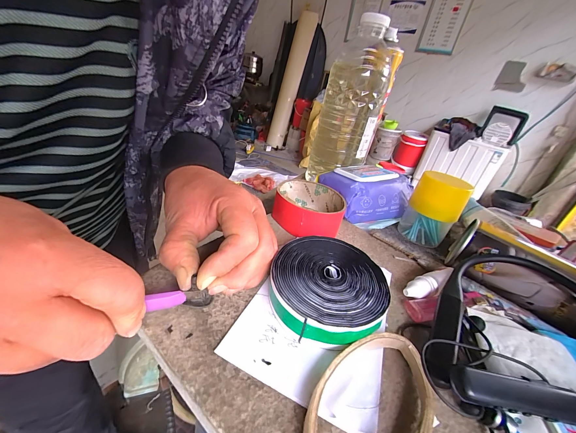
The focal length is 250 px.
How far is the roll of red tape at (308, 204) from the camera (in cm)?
30.1
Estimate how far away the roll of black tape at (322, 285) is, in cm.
21.1
